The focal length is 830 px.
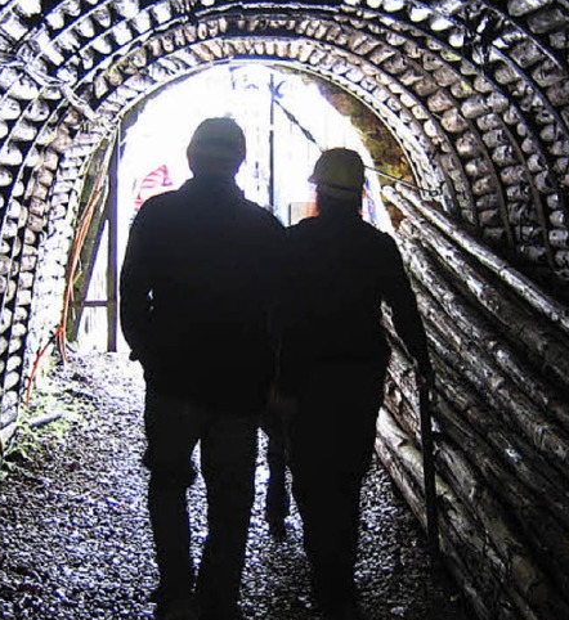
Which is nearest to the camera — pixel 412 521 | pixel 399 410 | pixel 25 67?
pixel 25 67

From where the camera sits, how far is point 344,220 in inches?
164

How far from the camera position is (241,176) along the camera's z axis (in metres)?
15.4

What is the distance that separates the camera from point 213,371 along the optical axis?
3779 millimetres

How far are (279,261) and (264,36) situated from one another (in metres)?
4.75

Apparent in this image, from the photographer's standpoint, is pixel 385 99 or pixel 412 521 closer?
pixel 412 521

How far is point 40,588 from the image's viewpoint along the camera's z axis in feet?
16.0

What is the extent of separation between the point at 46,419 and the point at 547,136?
518 cm

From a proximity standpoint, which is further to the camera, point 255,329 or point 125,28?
point 125,28

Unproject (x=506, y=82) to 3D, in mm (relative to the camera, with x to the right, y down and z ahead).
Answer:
(1660, -1699, 6175)

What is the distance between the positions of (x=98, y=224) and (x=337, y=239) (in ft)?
25.6

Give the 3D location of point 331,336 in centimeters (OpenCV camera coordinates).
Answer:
(23, 13, 406)

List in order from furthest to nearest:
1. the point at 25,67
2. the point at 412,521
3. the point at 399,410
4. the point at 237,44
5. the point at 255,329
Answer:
1. the point at 237,44
2. the point at 399,410
3. the point at 412,521
4. the point at 25,67
5. the point at 255,329

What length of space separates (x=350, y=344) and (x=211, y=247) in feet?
2.80

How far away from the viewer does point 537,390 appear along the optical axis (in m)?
5.65

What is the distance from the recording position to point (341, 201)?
4135 millimetres

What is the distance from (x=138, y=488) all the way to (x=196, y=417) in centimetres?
305

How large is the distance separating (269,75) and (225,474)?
8930 mm

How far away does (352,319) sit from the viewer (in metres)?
4.07

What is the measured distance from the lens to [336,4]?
253 inches

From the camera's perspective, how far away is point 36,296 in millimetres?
7472

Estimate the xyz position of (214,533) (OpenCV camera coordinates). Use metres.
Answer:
(-0.33, 1.05, 3.94)

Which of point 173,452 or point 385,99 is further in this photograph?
point 385,99
